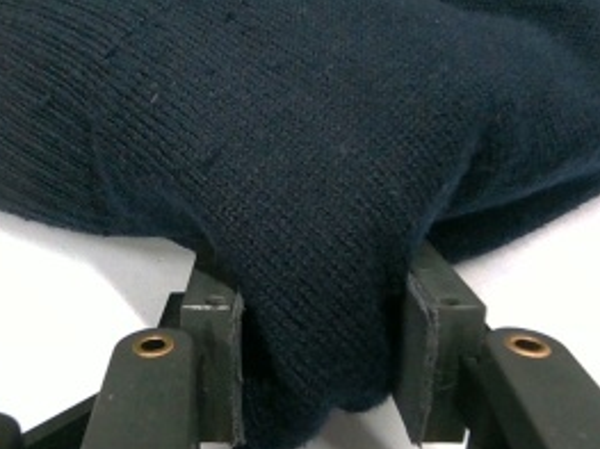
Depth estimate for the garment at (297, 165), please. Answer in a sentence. In this image, the depth of the garment at (297, 165) is roughly 0.08 m.
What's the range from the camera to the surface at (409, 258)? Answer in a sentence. The depth of the surface at (409, 258) is 0.08 m.
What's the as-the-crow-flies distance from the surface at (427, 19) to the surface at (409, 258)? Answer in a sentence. The surface at (409, 258) lies at a distance from the surface at (427, 19) of about 0.05 m.
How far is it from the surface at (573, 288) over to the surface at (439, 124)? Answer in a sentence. Measured in 3D, the distance from the surface at (573, 288) to the surface at (439, 124) is 0.09 m.
